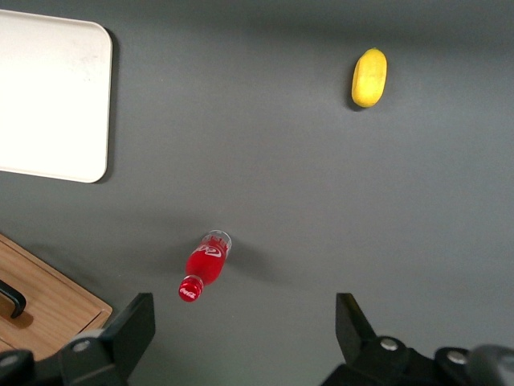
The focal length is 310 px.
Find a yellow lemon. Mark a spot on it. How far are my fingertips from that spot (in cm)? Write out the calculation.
Where the fingertips would meet: pixel (241, 299), depth ~ 15.5 cm
Yellow lemon: pixel (369, 76), depth ~ 47.1 cm
Forward = object depth - fingertip depth = 47.1 - 15.5 = 31.6 cm
Right of the fingertips ~ 17.5 cm
Down from the fingertips ~ -23.2 cm
Total distance = sqrt(forward**2 + right**2 + down**2) = sqrt(31.6**2 + 17.5**2 + (-23.2)**2) = 42.9 cm
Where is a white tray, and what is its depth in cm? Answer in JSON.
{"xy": [48, 97], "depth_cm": 53.8}
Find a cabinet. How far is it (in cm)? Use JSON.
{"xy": [57, 298], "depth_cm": 53.8}
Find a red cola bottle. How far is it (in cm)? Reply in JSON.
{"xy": [205, 266], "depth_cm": 43.5}
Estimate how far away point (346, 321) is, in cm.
11.5
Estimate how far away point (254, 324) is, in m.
0.599
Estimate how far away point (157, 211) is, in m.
0.567
